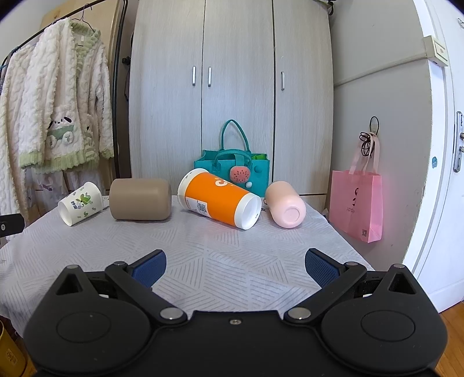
Which one is closer up, the wardrobe located at [253, 63] or the white cup located at [83, 203]?
A. the wardrobe
B. the white cup
=> B.
How much length does the orange paper cup located at [203, 192] have?
A. 151 mm
B. 284 mm
=> A.
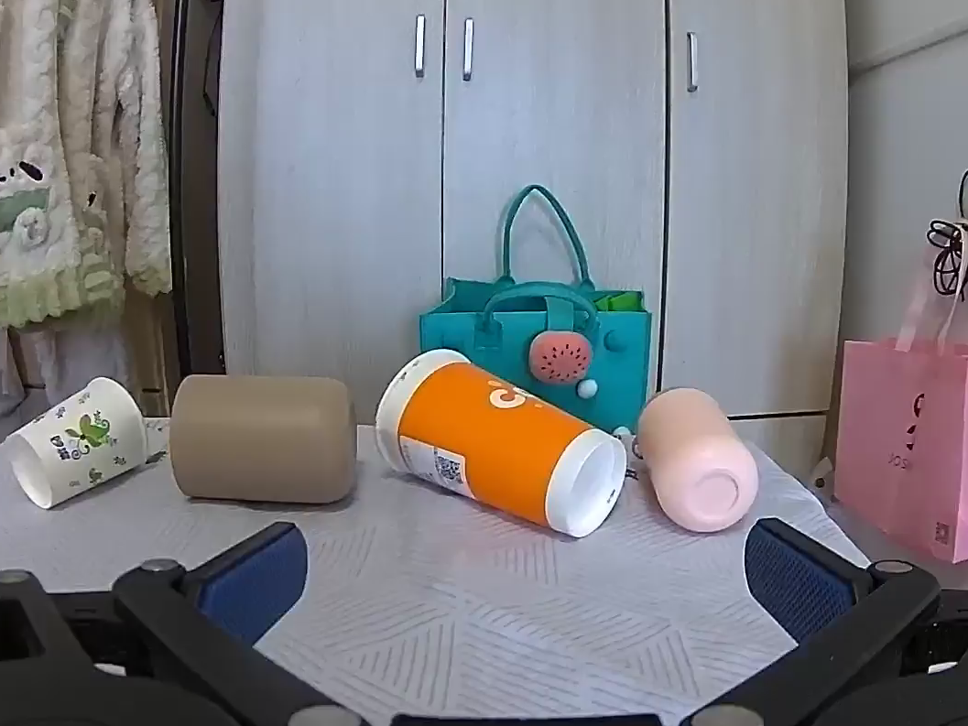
Which one is closer up, the teal bag located at [492, 323] or the pink cup?
A. the pink cup
B. the teal bag
=> A.
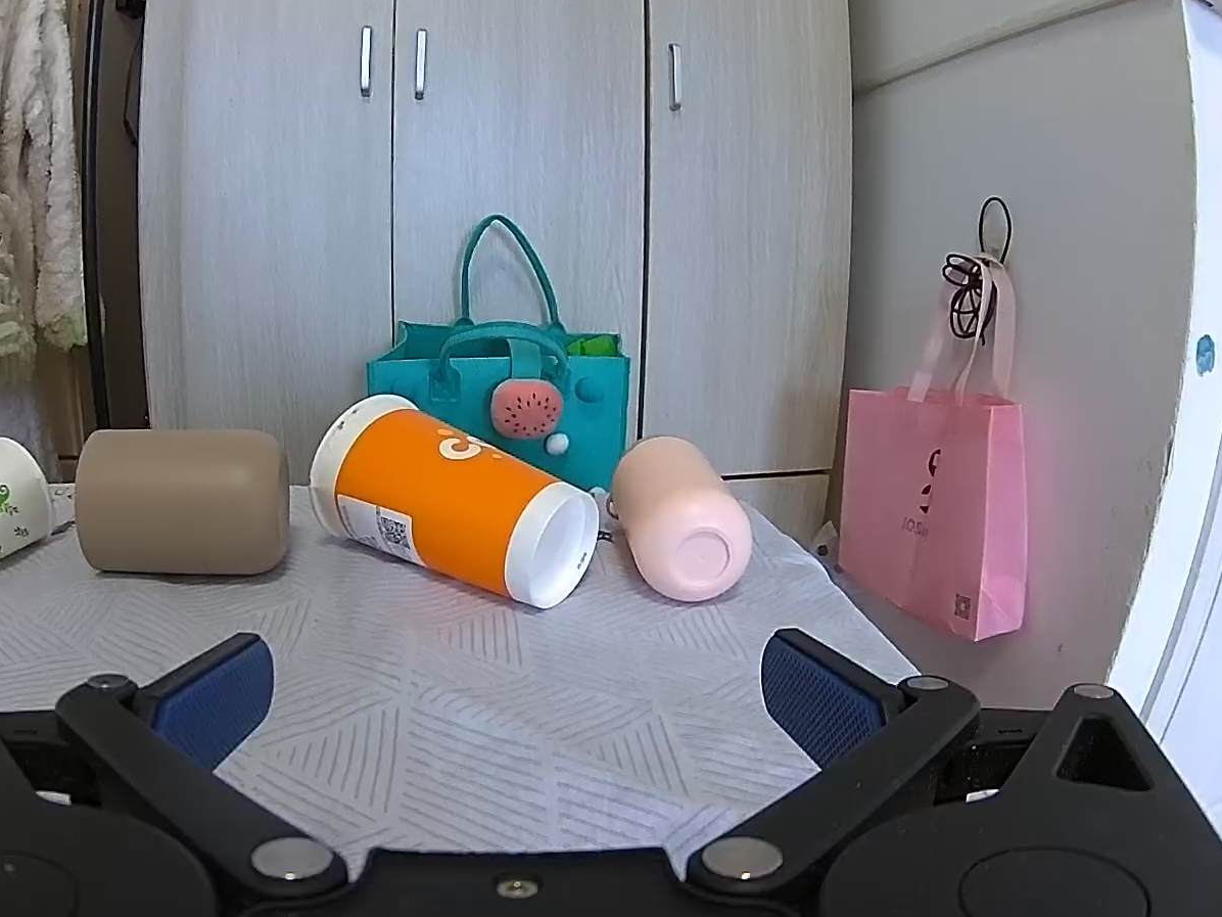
Which one is closer up, the orange paper cup located at [400, 479] or the pink bag?
A. the pink bag
B. the orange paper cup
=> B.
